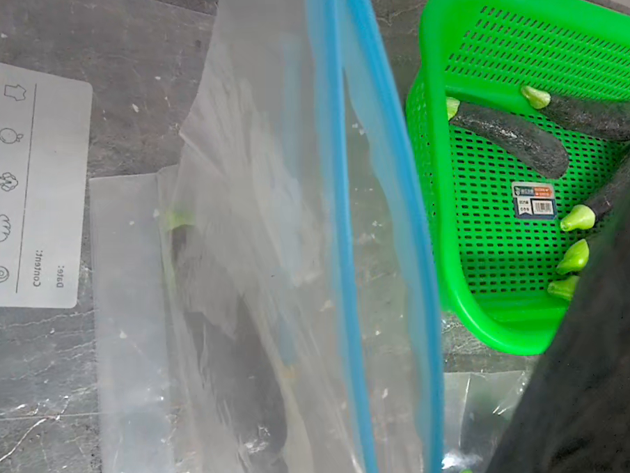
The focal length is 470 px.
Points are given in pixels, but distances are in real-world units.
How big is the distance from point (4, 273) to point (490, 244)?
0.36 m

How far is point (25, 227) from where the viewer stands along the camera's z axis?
0.32 m

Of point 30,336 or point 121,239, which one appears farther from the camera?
point 121,239

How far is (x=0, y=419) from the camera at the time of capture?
29.1cm

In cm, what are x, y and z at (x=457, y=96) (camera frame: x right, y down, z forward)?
(13.8, -12.3, 44.3)

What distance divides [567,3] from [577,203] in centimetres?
18.1

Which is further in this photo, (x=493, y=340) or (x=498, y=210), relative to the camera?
(x=498, y=210)

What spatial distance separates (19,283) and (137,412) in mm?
100

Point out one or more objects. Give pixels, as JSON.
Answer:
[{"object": "dark eggplant", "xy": [240, 386]}, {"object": "green basket", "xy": [454, 33]}, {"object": "clear zip-top bag", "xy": [301, 249]}]

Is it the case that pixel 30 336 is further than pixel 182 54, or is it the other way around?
pixel 182 54

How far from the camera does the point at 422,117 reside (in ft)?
1.13

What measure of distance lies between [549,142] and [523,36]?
0.10m

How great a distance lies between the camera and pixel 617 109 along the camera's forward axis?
46.9cm

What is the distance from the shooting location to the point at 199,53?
0.38 m

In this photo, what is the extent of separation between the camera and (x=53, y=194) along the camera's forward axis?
12.89 inches

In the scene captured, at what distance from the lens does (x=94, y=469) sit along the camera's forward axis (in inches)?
11.64

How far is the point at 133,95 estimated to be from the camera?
0.36 metres

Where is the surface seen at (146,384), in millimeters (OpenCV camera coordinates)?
(-105, 91, 314)
